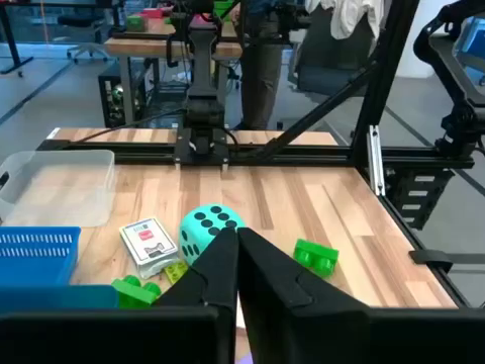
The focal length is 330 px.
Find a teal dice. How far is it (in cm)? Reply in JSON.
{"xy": [211, 217], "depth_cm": 47.9}
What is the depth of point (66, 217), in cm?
56.2
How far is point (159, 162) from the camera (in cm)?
75.1
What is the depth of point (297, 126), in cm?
71.2
